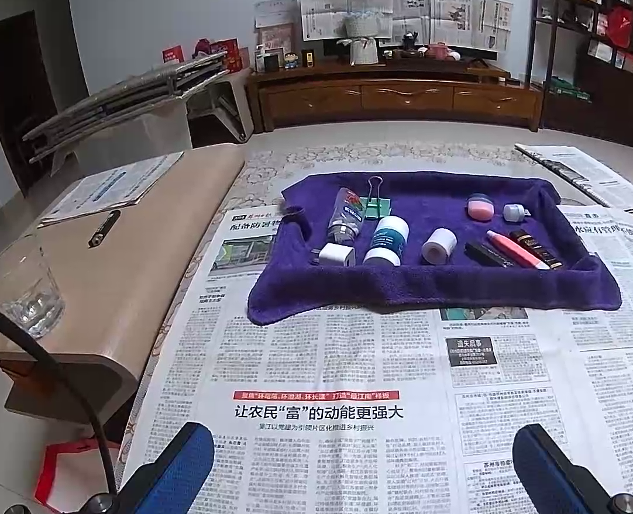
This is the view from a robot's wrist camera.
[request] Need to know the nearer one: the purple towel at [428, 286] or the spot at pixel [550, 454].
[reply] The spot at pixel [550, 454].
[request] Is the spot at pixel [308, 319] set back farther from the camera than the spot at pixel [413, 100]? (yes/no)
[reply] No.
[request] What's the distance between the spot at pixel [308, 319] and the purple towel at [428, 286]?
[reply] 4.5 inches.
